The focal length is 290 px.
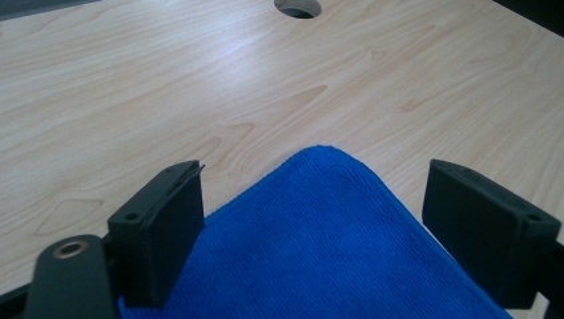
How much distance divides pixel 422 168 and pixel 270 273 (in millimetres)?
126

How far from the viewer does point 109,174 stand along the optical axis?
0.530 ft

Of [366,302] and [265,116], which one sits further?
[265,116]

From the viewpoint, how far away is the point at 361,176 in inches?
6.53

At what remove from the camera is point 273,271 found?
14.2 cm

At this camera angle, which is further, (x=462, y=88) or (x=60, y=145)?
(x=462, y=88)

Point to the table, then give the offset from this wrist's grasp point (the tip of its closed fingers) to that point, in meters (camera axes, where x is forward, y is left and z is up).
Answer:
(200, 80), offset (0.100, 0.071, 0.066)

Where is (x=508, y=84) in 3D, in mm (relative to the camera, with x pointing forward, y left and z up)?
(269, -212, 71)

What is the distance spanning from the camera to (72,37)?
0.722 ft

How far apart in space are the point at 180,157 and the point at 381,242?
0.410 feet

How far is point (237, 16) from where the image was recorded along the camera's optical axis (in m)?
0.27

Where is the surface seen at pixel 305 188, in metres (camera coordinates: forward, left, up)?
(0.165, -0.013, -0.016)

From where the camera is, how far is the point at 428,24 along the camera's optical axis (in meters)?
0.31

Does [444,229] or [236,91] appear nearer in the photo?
[444,229]

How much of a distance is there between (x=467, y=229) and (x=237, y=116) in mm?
153

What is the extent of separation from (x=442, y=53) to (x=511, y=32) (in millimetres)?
121

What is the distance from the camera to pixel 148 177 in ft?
0.54

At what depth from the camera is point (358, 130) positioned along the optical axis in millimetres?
207
